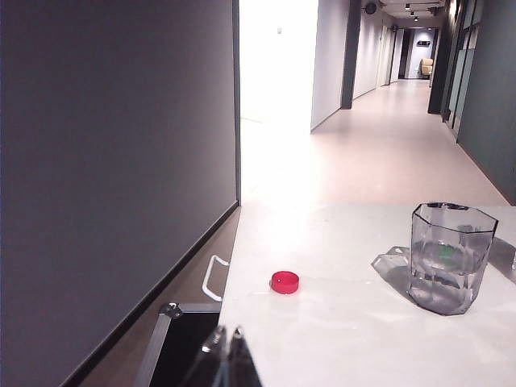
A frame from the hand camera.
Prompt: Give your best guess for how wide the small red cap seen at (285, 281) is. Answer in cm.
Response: 3.3

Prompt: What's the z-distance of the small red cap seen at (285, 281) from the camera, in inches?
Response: 17.6

